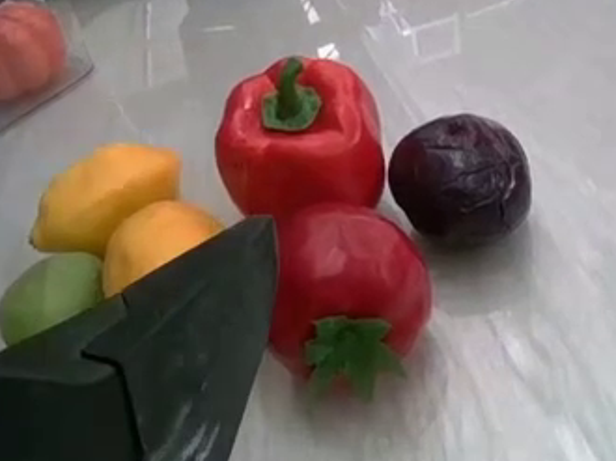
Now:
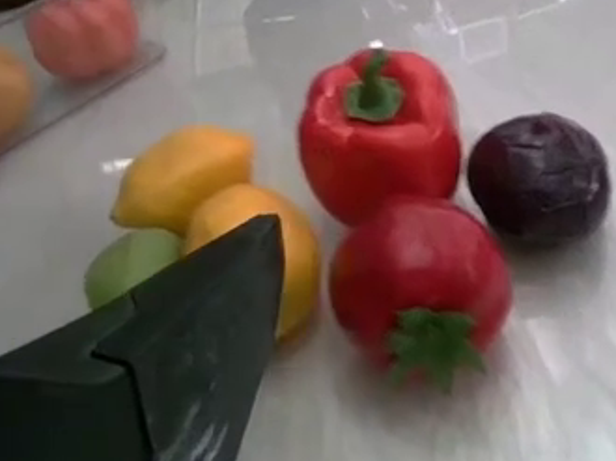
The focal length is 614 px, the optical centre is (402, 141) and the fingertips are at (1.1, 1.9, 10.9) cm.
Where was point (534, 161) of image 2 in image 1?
[453, 162]
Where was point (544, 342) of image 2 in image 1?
[470, 343]
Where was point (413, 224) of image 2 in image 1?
[329, 232]
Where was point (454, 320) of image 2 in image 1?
[369, 326]
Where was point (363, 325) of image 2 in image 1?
[281, 337]
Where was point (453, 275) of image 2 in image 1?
[368, 281]
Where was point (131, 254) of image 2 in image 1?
[48, 281]
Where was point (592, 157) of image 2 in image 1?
[510, 155]
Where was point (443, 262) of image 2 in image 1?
[358, 268]
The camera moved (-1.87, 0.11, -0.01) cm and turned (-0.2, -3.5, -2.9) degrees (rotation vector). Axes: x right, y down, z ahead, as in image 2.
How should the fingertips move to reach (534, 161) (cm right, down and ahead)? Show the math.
Match in image 1: (453, 162)
Lens distortion: small
Corrected for the turn = (453, 162) rotated by (0.2, 3.5, 2.9) degrees = (490, 164)
Disparity in x = 490 - 534 = -44 px
Pixels from centre = 490 - 402 = 88 px
Depth = (focal length · move right - pixels from centre · move ahead) / disparity = (614 · (-1.87) - 88 · (-0.01)) / (-44) = (-1148.18 - (-0.88)) / (-44) = -1147.3 / (-44) = 26.1 cm
Right of the camera = (x - centre x) · depth / focal length = (534 - 402) · 26.1 / 614 = 5.6 cm
Down from the camera = (y - centre y) · depth / focal length = (161 - 141) · 26.1 / 614 = 0.9 cm
Offset = (right, down, depth) - fingertips = (5.6, 0.9, 26.1) - (1.1, 1.9, 10.9) = (4.5, -1.0, 15.2) cm
Between the fingers? no
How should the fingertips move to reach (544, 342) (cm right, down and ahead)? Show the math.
Match in image 1: (470, 343)
Lens distortion: small
Corrected for the turn = (470, 343) rotated by (0.2, 3.5, 2.9) degrees = (498, 346)
Disparity in x = 498 - 544 = -46 px
Pixels from centre = 498 - 402 = 96 px
Depth = (focal length · move right - pixels from centre · move ahead) / disparity = (614 · (-1.87) - 96 · (-0.01)) / (-46) = (-1148.18 - (-0.96)) / (-46) = -1147.22 / (-46) = 24.9 cm
Right of the camera = (x - centre x) · depth / focal length = (544 - 402) · 24.9 / 614 = 5.8 cm
Down from the camera = (y - centre y) · depth / focal length = (342 - 141) · 24.9 / 614 = 8.2 cm
Offset = (right, down, depth) - fingertips = (5.8, 8.2, 24.9) - (1.1, 1.9, 10.9) = (4.7, 6.3, 14.0) cm
Between the fingers? no
